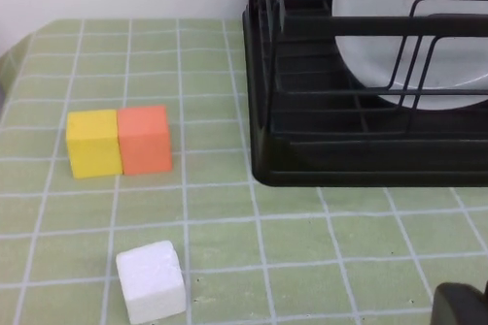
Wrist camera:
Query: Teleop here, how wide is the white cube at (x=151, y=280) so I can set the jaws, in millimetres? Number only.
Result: 36
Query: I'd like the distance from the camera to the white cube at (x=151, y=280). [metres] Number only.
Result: 0.344
